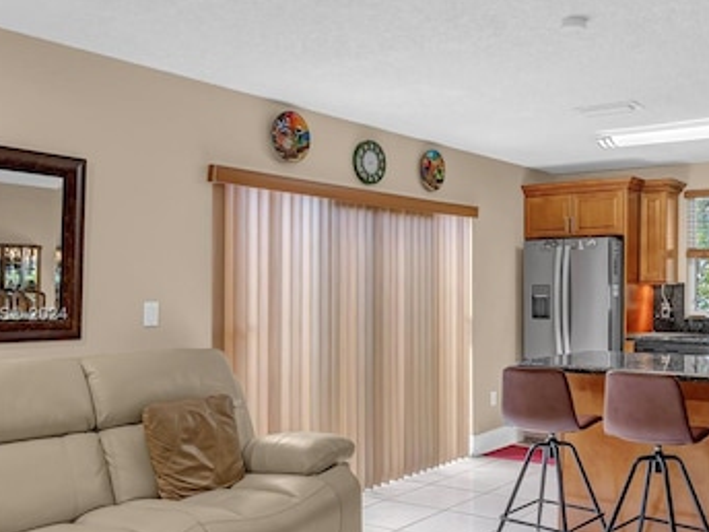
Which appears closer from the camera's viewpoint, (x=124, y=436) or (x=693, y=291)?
(x=124, y=436)

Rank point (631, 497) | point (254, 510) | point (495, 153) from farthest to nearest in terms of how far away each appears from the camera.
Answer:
point (495, 153)
point (631, 497)
point (254, 510)

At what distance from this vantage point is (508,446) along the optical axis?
21.3ft

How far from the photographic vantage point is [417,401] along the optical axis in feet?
18.3

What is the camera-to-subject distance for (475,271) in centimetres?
615

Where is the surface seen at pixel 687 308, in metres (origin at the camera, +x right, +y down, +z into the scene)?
(2.99, 0.37, 6.46)

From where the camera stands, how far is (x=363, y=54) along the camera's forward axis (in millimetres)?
3736

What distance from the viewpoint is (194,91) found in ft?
14.1

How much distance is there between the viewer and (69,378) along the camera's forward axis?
3.43 meters

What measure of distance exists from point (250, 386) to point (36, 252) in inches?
54.5

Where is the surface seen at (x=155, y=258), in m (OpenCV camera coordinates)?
(-1.00, -0.03, 4.09)

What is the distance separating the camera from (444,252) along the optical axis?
585 cm

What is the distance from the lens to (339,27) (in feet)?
11.1

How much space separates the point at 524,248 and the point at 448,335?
1.33 m

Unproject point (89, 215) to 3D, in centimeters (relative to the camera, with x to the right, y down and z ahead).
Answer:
(-123, -23, 384)

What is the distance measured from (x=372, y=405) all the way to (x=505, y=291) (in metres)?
1.94

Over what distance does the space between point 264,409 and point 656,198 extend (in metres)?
3.86

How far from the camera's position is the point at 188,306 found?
4216mm

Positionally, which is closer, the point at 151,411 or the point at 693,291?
the point at 151,411

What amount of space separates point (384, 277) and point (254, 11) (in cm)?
242

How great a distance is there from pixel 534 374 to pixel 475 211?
257 cm

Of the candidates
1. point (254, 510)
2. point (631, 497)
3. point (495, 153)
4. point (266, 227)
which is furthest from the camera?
point (495, 153)

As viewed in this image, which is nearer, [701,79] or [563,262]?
[701,79]
